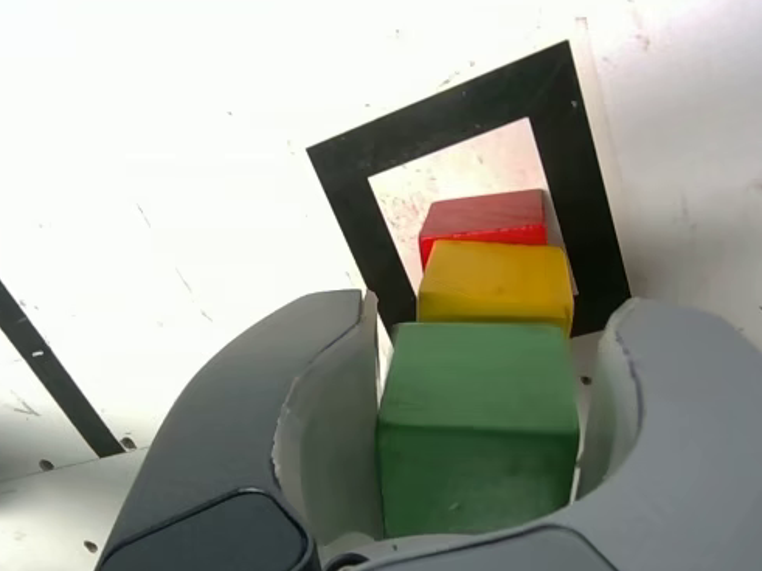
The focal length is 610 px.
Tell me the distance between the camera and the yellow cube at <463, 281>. 168 millimetres
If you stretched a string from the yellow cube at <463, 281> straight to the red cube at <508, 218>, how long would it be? 41 millimetres
